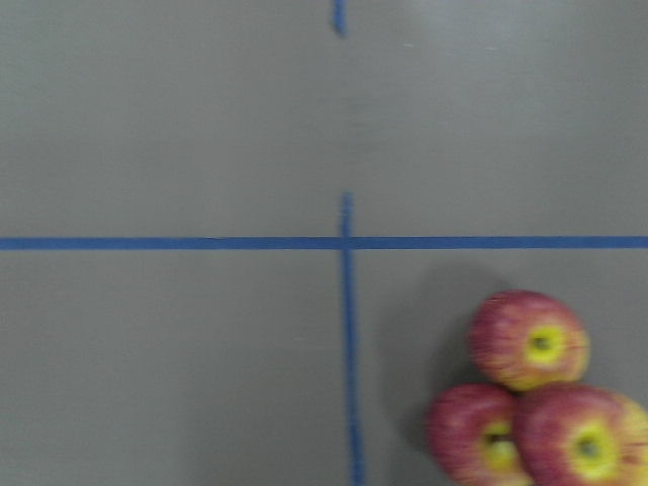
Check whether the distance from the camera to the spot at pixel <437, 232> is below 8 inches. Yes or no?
no

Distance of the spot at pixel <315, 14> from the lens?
In camera coordinates, the spot at pixel <315, 14> has a depth of 15.2 inches.

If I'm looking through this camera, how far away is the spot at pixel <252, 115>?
The camera's distance to the spot at pixel <252, 115> comes out to 14.9 inches.

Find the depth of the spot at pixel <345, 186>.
The spot at pixel <345, 186> lies at roughly 14.7 inches from the camera.

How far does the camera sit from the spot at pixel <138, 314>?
Judging by eye, the spot at pixel <138, 314> is 14.3 inches from the camera.

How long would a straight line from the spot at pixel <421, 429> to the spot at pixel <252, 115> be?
A straight line from the spot at pixel <421, 429> to the spot at pixel <252, 115> would be 10.9 inches long.

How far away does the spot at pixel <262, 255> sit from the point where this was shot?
The distance from the camera to the spot at pixel <262, 255> is 14.5 inches.

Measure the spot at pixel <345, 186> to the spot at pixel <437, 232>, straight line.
The 3D distance between the spot at pixel <345, 186> and the spot at pixel <437, 232> comes to 3.2 inches.

